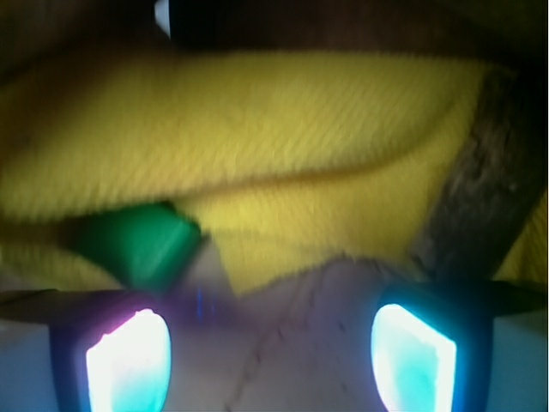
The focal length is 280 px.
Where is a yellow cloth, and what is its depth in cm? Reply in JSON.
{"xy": [305, 158], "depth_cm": 6.3}
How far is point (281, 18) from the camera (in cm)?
8.8
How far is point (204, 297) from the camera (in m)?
0.091
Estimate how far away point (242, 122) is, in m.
0.060
